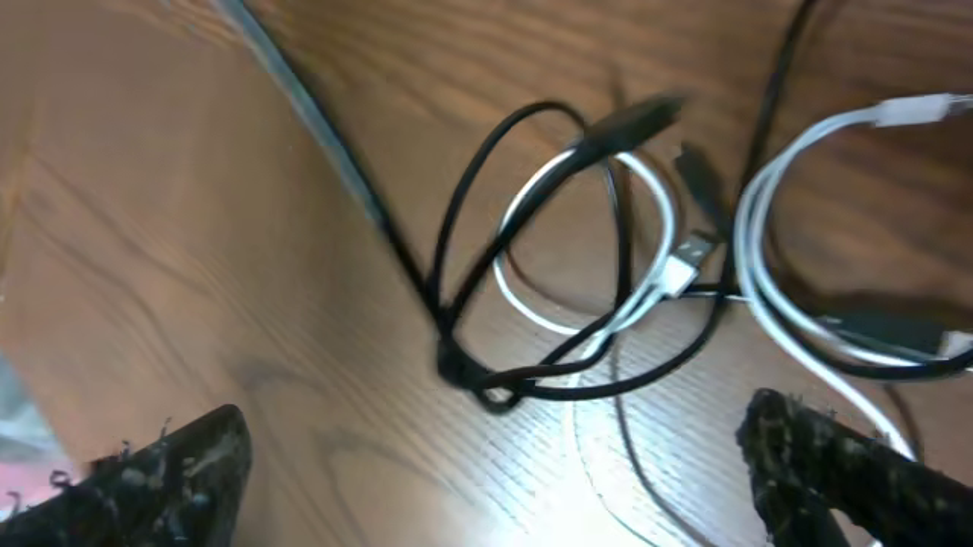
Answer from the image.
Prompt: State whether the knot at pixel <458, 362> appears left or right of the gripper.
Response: Left!

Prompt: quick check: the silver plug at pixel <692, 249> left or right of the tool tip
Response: The silver plug at pixel <692, 249>? right.

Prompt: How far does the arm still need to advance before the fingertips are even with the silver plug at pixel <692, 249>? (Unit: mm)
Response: Around 120 millimetres to go.

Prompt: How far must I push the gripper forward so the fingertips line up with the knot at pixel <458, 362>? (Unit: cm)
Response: 14.9 centimetres more.

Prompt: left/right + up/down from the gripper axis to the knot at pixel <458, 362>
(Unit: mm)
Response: Move 14 millimetres to the left and 84 millimetres down.

